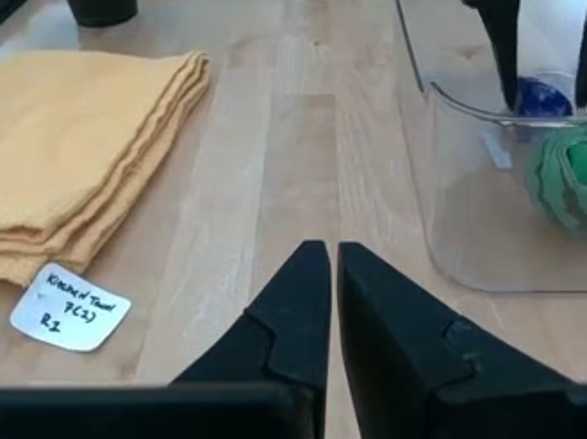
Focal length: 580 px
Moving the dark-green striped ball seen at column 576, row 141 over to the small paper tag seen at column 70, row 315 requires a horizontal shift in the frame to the left.
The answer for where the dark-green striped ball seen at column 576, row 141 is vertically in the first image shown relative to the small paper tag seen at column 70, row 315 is up.
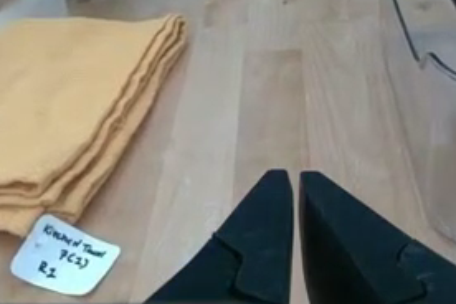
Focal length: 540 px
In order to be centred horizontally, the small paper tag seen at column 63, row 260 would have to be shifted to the right.
